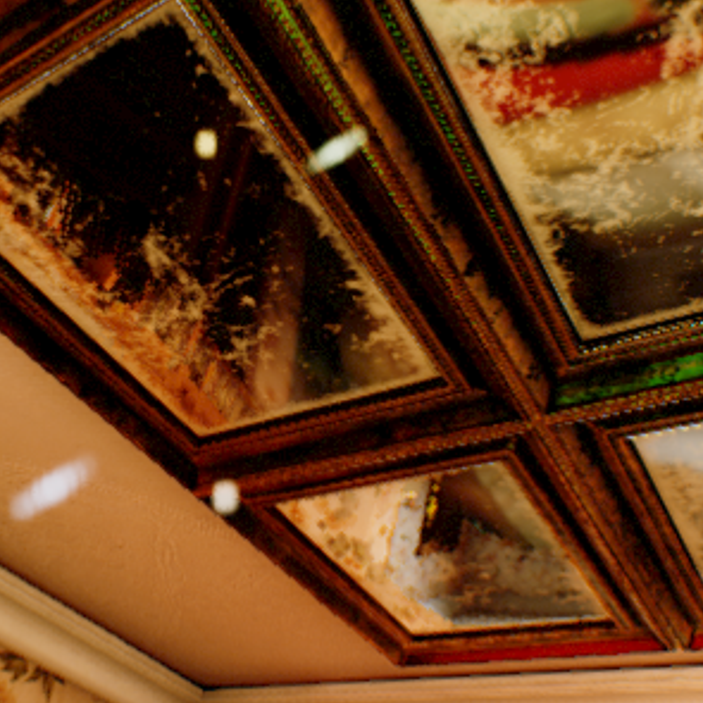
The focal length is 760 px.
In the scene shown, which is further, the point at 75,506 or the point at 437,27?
the point at 75,506

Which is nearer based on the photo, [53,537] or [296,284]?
[296,284]

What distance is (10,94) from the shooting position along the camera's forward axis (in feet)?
4.01

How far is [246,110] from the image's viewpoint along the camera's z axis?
1.28 meters

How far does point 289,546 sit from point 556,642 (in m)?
1.05

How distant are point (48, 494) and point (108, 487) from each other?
24 cm

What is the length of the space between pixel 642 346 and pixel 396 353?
19.3 inches

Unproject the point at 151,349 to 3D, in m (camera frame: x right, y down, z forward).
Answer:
(-0.49, -0.01, 1.80)

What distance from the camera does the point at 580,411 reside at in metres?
1.84

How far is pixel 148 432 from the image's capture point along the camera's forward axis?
204 cm

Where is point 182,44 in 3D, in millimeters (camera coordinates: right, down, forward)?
(-279, -504, 1184)

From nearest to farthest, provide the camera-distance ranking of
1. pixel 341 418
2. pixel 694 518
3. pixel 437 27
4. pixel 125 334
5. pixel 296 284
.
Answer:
1. pixel 437 27
2. pixel 296 284
3. pixel 125 334
4. pixel 341 418
5. pixel 694 518

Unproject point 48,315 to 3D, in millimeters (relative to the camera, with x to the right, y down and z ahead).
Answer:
(-708, -83, 1675)

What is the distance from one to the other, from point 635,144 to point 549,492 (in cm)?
109

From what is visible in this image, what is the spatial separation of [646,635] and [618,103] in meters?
2.10

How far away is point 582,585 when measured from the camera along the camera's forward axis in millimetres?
2617

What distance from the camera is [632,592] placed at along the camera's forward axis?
8.22 feet

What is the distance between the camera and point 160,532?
2.59 m

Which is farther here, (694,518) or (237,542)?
(237,542)

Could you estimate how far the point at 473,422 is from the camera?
190 centimetres

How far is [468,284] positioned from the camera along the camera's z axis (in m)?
1.52

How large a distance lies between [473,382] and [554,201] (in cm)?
52

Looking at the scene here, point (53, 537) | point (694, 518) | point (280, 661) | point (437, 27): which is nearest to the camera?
point (437, 27)
